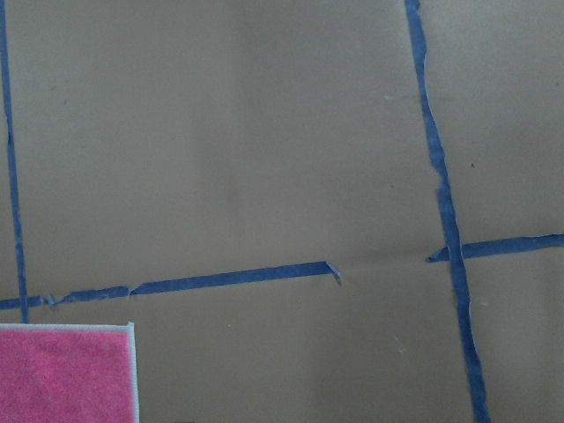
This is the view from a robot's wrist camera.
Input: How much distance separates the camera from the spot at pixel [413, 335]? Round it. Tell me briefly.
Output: 0.29m from the camera.
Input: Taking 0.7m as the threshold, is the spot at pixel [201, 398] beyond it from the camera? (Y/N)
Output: N
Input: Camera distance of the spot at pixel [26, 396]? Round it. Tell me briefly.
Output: It's about 0.40m away.
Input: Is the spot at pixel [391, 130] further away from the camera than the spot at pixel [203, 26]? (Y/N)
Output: N
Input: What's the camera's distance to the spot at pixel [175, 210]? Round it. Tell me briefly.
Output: About 0.36m from the camera.
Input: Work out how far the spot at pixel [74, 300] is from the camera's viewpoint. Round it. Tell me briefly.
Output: About 0.38m.
